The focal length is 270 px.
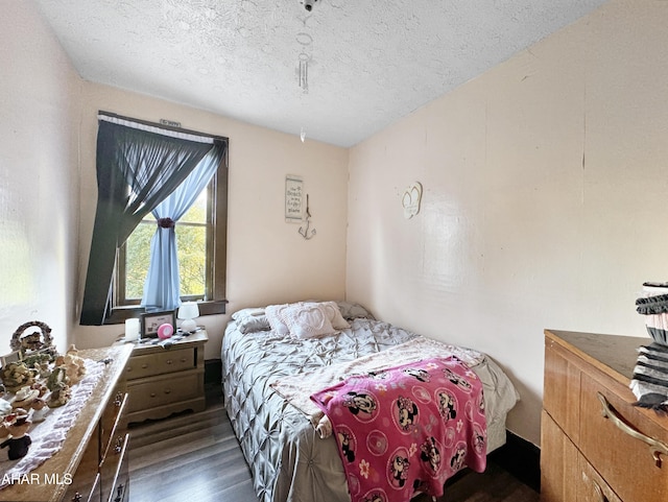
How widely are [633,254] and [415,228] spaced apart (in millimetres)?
1406

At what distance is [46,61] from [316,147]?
226 cm

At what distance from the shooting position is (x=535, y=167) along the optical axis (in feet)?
5.54

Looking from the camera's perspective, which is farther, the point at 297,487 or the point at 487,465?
the point at 487,465

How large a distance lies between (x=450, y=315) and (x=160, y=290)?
2.52 metres

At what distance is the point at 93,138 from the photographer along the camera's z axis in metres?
2.21

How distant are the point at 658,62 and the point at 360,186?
2.35m

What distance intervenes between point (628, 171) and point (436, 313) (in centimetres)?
146

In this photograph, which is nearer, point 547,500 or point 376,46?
point 547,500

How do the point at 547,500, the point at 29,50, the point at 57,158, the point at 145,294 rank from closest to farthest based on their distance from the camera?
the point at 547,500 < the point at 29,50 < the point at 57,158 < the point at 145,294

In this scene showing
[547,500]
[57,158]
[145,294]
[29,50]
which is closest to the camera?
[547,500]

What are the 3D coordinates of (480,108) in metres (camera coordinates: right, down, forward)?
(1.09, -1.06, 1.98)

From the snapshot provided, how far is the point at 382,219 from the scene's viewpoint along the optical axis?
2.92 m

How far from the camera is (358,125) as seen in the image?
2.85 m

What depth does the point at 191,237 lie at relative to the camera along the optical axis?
2.64 meters

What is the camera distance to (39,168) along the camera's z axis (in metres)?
1.46

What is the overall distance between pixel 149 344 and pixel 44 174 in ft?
4.31

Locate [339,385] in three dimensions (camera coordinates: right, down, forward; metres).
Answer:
(0.03, 0.69, 1.37)

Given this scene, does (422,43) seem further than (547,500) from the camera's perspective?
Yes

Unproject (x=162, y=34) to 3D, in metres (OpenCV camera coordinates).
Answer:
(-1.06, -1.34, 1.65)

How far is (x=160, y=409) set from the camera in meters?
2.09

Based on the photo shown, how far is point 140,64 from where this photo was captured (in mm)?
1942

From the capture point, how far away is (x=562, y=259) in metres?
1.58
